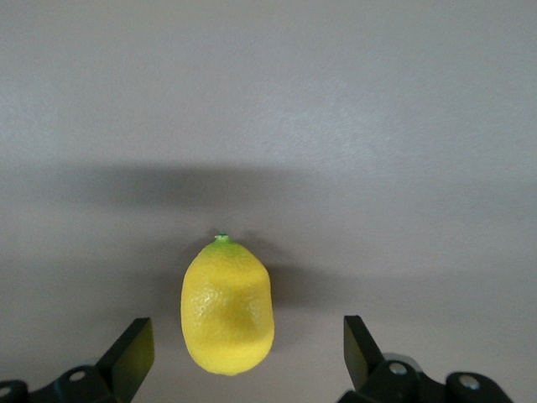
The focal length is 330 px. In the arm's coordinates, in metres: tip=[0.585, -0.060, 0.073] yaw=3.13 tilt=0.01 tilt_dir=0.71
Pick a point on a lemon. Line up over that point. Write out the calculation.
Lemon: pixel (227, 306)
Going straight down, the gripper lands at: (252, 296)
Gap right in the image ≈ -0.014 m
Gap up in the image ≈ -0.004 m
Image right, in the arm's axes = (cos(yaw), sin(yaw)) = (cos(3.13), sin(3.13)) = (-1.000, 0.012)
Image up, in the arm's axes = (-sin(yaw), cos(yaw)) = (-0.012, -1.000)
Move = gap right × image right + gap up × image up = -0.014 × (-1.000, 0.012) + (-0.004) × (-0.012, -1.000) = (0.014, 0.004) m
New position = tip + move = (0.585, -0.060) + (0.014, 0.004) = (0.599, -0.056) m
Distance to move = √(0.014² + 0.004²) = 0.015 m
Lined up to begin with (within 0.02 m)? 0.015 < 0.02, so yes
